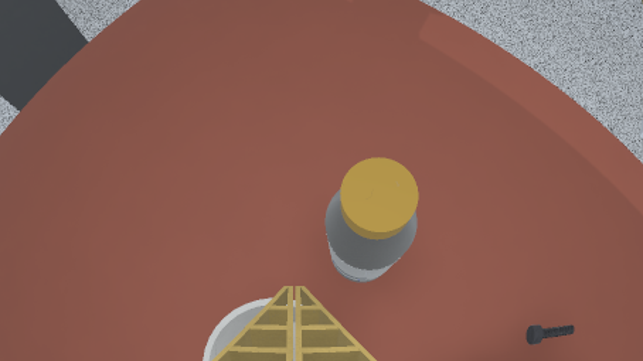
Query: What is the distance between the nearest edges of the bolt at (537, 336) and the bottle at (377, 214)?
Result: 124 millimetres
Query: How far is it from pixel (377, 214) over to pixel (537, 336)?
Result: 188 millimetres
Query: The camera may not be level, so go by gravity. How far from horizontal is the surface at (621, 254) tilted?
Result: 0 deg
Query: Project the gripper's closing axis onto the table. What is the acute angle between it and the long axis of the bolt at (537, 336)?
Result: 6 deg
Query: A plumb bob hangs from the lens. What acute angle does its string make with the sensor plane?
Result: 68 deg
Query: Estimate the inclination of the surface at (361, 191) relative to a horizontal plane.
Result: 0 deg
